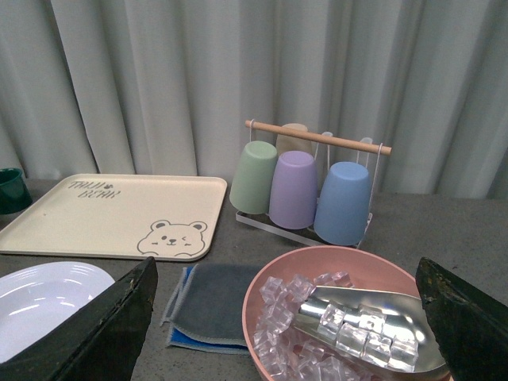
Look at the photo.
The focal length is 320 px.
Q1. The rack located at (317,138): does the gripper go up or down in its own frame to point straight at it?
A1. down

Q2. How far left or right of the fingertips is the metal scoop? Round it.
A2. 11 centimeters right

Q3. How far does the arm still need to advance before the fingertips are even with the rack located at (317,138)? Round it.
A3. 42 centimeters

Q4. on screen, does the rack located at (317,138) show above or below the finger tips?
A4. above

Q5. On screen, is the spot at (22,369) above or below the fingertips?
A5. below

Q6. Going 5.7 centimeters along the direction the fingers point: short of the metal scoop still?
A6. yes

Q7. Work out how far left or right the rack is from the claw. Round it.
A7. 10 centimeters right

